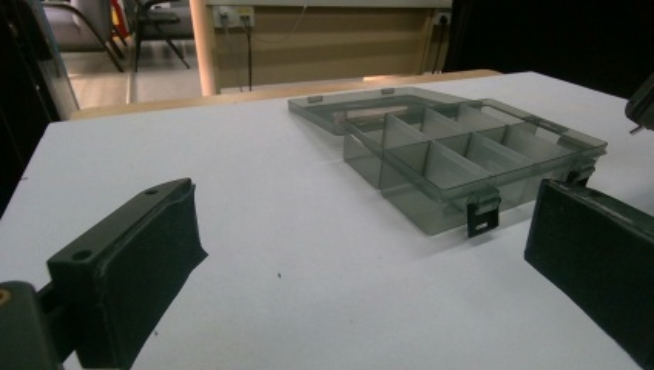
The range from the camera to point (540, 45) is 1.175 metres.
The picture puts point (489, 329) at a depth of 0.183 metres.
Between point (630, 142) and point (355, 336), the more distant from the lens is point (630, 142).
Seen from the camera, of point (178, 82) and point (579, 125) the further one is point (178, 82).
